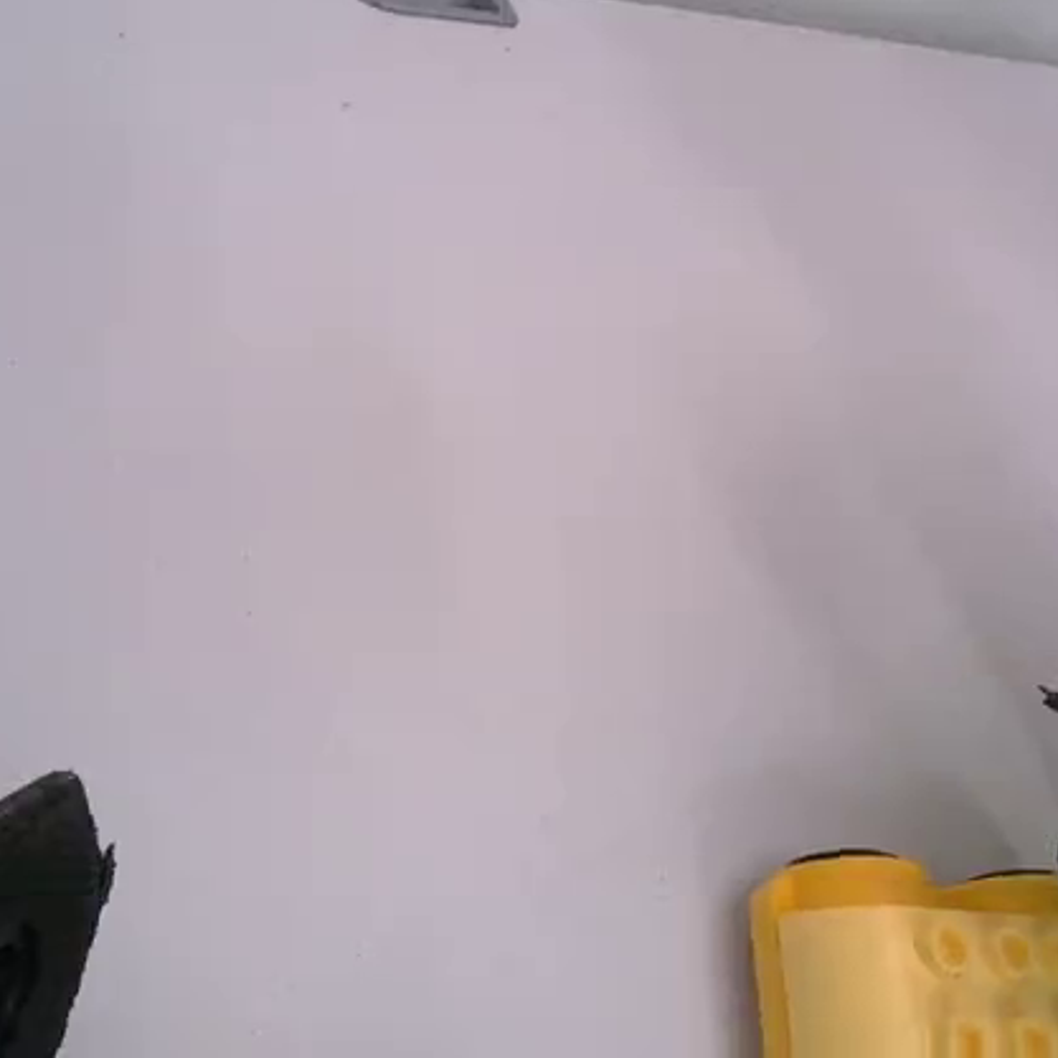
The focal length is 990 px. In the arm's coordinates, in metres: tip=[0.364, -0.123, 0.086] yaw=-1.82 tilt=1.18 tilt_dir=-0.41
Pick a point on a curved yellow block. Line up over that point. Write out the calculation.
Curved yellow block: at (879, 962)
Spot straight below the gripper: (350, 1036)
Gap right in the picture ≈ 0.093 m
Gap up in the picture ≈ 0.011 m
Picture right, in the arm's axes = (cos(yaw), sin(yaw)) = (cos(-1.82), sin(-1.82)) = (-0.247, -0.969)
Picture up, in the arm's axes = (-sin(yaw), cos(yaw)) = (0.969, -0.247)
Move = gap right · picture right + gap up · picture up = 0.093 · (-0.247, -0.969) + 0.011 · (0.969, -0.247) = (-0.012, -0.093) m
New position = tip + move = (0.364, -0.123) + (-0.012, -0.093) = (0.352, -0.216) m
Length of the move = √((-0.012)² + (-0.093)²) = 0.094 m
Lined up before moving (within 0.02 m)? 0.094 ≥ 0.02, so no
